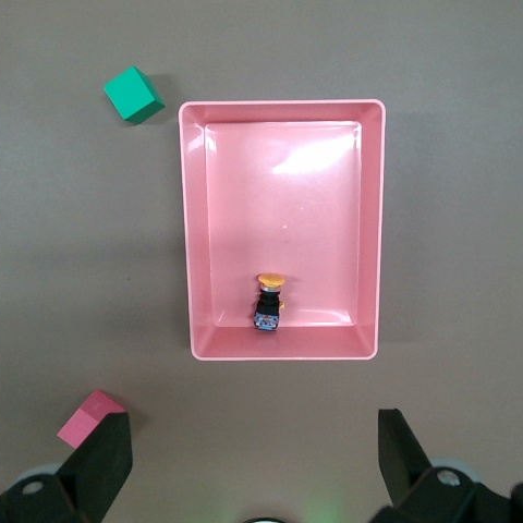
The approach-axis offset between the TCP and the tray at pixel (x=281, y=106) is 36 cm.
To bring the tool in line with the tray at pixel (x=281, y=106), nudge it right.
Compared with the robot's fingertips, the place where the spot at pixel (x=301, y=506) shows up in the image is lower.
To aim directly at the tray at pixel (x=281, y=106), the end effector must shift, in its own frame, up.
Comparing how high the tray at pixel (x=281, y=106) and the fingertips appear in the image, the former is higher.
